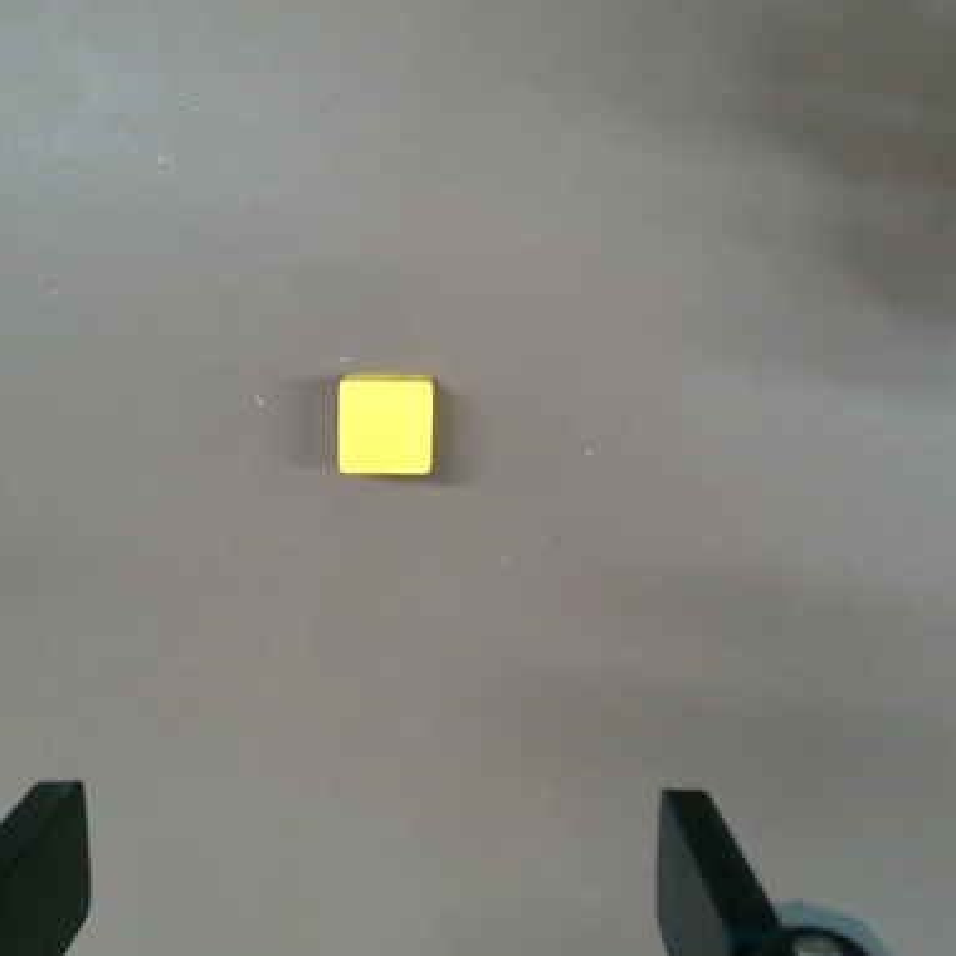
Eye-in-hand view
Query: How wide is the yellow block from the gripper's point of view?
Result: Roughly 5.1cm.
